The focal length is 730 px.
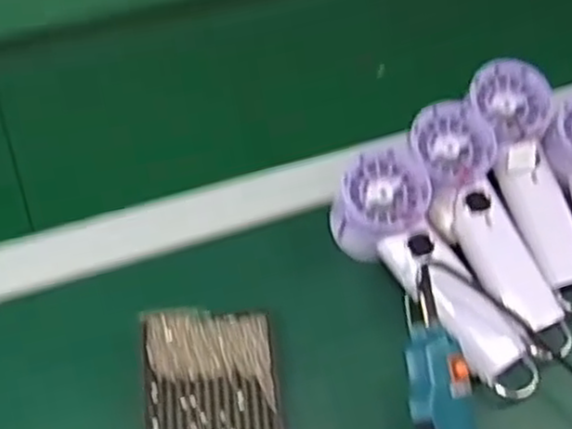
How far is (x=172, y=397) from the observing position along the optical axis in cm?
47.0

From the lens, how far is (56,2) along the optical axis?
1.04 metres

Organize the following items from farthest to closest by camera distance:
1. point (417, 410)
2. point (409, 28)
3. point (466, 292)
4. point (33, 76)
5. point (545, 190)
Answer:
point (409, 28), point (33, 76), point (545, 190), point (466, 292), point (417, 410)

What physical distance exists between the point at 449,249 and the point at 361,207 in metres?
0.07

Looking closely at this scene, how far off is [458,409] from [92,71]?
0.48 meters

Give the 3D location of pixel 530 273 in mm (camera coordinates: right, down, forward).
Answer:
(175, 42, 504)

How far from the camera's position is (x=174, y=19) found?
2.322ft

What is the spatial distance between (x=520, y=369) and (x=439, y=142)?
6.82 inches

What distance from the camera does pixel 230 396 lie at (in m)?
0.47

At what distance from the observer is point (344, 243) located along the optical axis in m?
0.52

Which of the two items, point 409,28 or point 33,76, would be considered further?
point 409,28

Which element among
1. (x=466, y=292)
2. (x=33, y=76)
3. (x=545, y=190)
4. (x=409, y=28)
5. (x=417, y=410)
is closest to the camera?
(x=417, y=410)

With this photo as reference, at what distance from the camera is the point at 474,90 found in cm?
55.6

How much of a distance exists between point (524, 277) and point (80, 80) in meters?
0.45

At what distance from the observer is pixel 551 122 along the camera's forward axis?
53.8 centimetres

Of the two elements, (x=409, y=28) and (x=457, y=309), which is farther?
(x=409, y=28)

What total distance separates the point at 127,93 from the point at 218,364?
336 millimetres

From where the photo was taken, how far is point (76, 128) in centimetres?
71.5

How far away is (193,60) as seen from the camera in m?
0.71

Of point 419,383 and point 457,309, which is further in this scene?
point 457,309

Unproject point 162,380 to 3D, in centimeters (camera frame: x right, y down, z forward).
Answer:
(-8.0, 10.9, 47.5)

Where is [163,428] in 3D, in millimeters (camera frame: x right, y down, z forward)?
(-77, 136, 460)

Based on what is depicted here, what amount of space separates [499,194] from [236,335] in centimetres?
22.0
